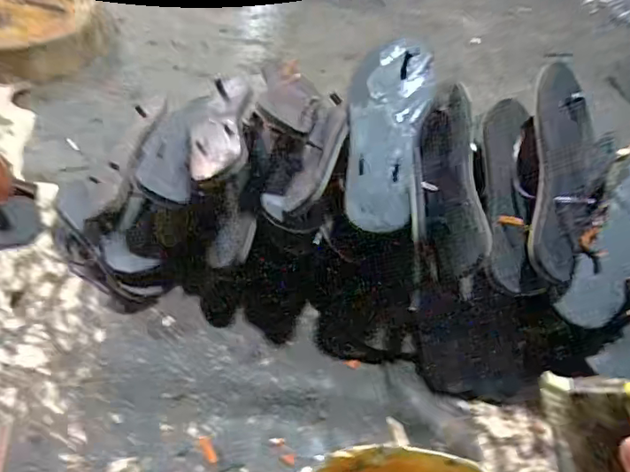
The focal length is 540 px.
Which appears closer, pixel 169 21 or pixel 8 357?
pixel 8 357

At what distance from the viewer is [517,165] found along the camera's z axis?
1.959ft

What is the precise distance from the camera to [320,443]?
0.622 meters

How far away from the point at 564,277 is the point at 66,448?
1.863 feet

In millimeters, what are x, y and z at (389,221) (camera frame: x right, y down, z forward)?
(79, -15, 569)

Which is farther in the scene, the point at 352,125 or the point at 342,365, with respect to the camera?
the point at 342,365

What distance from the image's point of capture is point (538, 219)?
56.7cm

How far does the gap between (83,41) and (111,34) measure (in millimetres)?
69

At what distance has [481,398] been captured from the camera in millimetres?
630

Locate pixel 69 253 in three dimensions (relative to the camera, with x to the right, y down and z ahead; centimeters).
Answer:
(-35.0, 2.5, 76.5)

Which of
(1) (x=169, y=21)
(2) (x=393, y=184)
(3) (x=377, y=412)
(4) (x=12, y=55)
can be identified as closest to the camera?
(2) (x=393, y=184)

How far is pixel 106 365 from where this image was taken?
0.653 metres

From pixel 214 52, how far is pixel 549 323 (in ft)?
2.942

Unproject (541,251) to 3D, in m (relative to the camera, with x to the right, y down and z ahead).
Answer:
(0.242, 0.017, 0.573)

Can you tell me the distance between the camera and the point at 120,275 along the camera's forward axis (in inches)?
27.74

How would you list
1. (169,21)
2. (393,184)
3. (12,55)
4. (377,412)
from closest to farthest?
(393,184) < (377,412) < (12,55) < (169,21)

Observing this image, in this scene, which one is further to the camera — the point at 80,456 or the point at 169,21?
the point at 169,21

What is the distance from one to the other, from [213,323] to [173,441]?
151mm

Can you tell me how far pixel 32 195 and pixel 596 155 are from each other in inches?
30.12

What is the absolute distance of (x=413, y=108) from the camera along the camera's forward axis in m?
0.600

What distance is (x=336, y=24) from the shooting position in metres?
1.255

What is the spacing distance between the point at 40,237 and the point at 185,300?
0.248 m

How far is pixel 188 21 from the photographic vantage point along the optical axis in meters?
1.223
